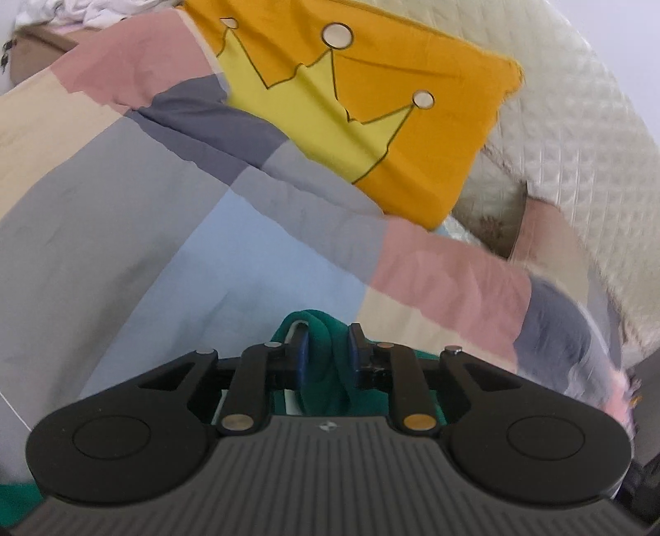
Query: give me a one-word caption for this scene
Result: bedding
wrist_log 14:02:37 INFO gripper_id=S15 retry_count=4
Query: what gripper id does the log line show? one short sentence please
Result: the gripper id in the log is S15.
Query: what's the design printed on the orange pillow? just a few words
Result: a yellow crown with white tips
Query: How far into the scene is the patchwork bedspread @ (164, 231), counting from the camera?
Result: The patchwork bedspread @ (164, 231) sits about 235 mm away.
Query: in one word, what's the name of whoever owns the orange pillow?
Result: unknown, the photo can't tell me that
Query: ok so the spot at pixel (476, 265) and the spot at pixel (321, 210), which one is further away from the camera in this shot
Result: The spot at pixel (476, 265).
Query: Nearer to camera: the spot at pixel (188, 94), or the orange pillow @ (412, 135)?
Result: That's the spot at pixel (188, 94).
